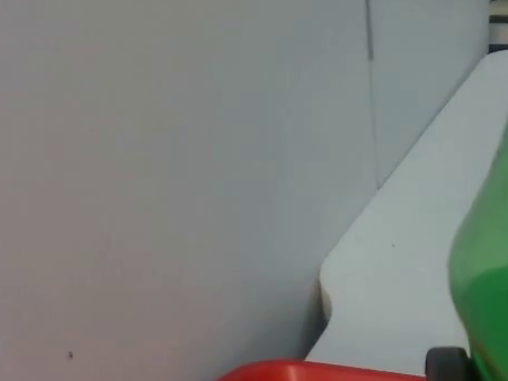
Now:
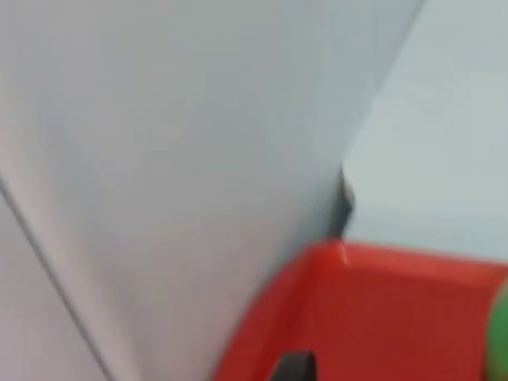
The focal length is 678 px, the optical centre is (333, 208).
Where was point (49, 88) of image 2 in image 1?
out of view
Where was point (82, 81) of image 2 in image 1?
out of view
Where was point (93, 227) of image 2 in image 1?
out of view
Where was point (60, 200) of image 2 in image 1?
out of view
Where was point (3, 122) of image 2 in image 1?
out of view
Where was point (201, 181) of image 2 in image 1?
out of view
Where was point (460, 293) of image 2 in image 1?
out of view
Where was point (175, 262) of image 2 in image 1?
out of view
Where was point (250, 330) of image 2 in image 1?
out of view
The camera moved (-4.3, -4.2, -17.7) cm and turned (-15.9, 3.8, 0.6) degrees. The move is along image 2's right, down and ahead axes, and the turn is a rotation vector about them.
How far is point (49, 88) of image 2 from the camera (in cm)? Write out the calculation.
Same point in image 1: out of view, so can't triangulate
Estimated depth ≈ 22.7 cm
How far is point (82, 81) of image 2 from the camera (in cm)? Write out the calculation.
Same point in image 1: out of view, so can't triangulate
Estimated depth ≈ 24.3 cm
